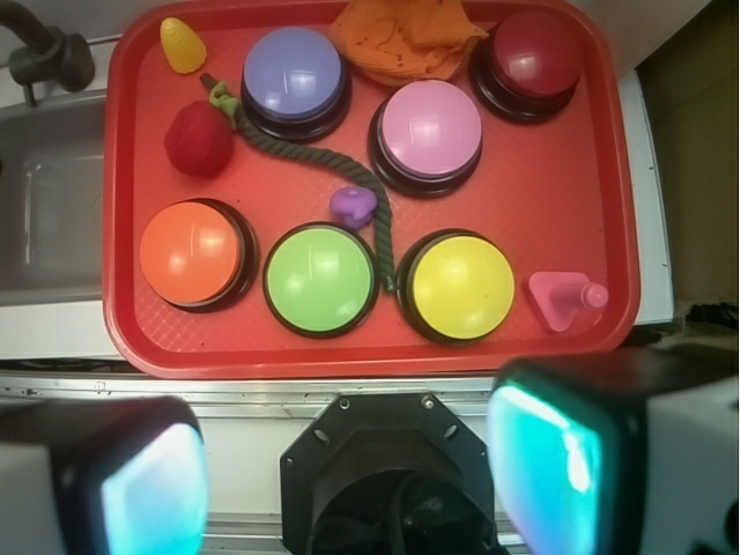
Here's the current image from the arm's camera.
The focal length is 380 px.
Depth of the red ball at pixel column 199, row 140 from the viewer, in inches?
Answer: roughly 9.9 inches
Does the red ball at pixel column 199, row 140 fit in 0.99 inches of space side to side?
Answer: nope
